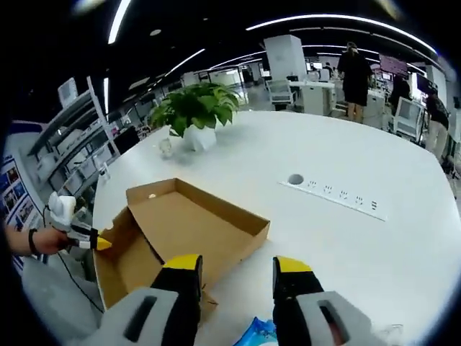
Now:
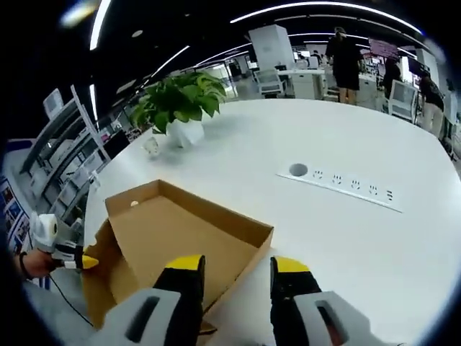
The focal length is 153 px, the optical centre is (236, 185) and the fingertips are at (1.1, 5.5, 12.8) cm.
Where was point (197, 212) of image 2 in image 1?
[208, 206]
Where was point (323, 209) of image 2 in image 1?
[313, 212]
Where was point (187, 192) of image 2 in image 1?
[202, 189]
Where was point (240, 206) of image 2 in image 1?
[244, 203]
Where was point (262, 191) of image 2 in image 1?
[264, 194]
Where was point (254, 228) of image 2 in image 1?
[253, 221]
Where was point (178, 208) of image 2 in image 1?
[190, 202]
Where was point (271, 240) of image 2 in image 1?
[267, 232]
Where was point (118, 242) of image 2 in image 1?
[141, 225]
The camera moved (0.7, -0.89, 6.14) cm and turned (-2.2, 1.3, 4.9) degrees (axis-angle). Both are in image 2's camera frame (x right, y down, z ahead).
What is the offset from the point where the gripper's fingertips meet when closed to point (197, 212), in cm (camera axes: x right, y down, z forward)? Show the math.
Match in image 1: (208, 206)
Lens distortion: small
Corrected for the turn = (208, 206) rotated by (2.2, -1.3, -4.9) degrees = (206, 203)
Disparity in x = 206 - 197 = 9 px, too small to triangulate
Estimated depth ~ 27.1 cm
Right of the camera ~ -7.2 cm
Down from the camera ~ 5.0 cm
Offset = (right, down, depth) - fingertips = (-7.2, 5.0, 27.1) - (1.1, 5.5, 12.8) = (-8.3, -0.5, 14.3) cm
Would the fingertips close on that exact spot? no
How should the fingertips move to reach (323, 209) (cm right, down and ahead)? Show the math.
Match in image 1: (313, 212)
Lens distortion: too large to triangulate
Estimated depth ~ 22.8 cm
Right of the camera ~ 14.8 cm
Down from the camera ~ 4.2 cm
Offset = (right, down, depth) - fingertips = (14.8, 4.2, 22.8) - (1.1, 5.5, 12.8) = (13.7, -1.3, 10.0) cm
Would the fingertips close on that exact spot? no
